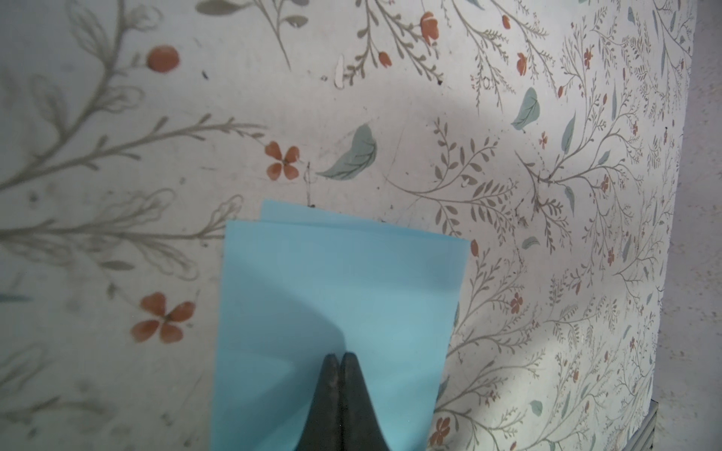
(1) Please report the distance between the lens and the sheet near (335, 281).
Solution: 9.6cm
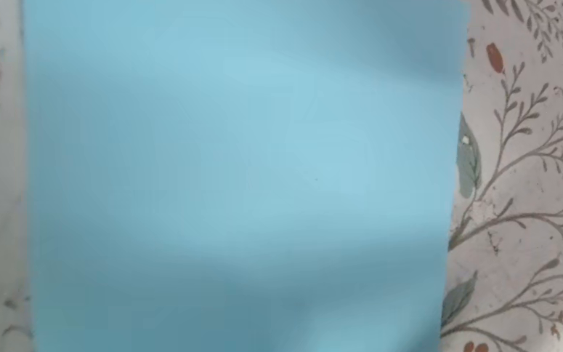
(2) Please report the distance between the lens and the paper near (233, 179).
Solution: 11.6cm
